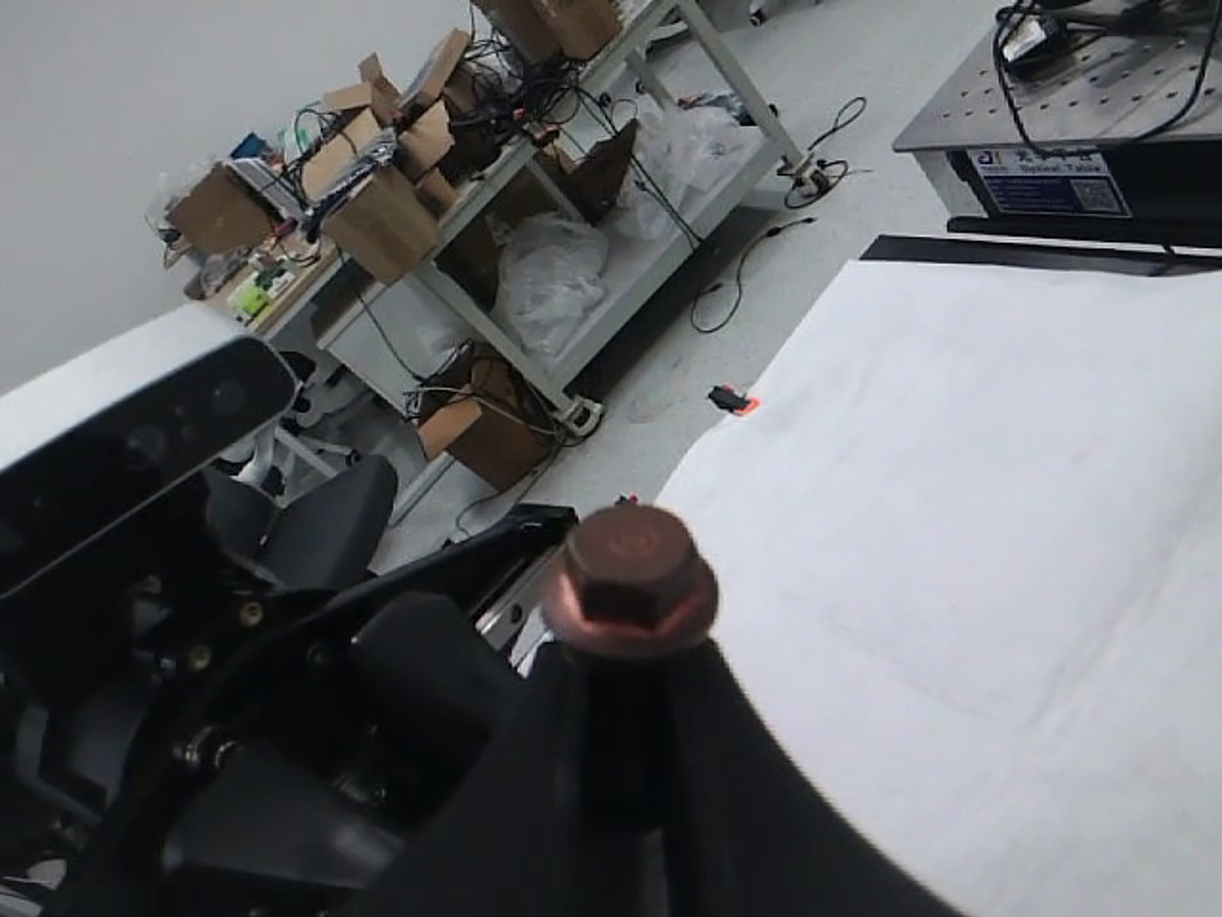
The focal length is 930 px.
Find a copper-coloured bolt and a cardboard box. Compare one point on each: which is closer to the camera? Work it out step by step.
Copper-coloured bolt: pixel (631, 593), depth ≈ 10.0 cm
Cardboard box: pixel (384, 228), depth ≈ 227.3 cm
Depths: 10.0 < 227.3
Answer: copper-coloured bolt
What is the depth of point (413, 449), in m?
3.58
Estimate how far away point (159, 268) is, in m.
4.08
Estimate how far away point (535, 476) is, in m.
2.81
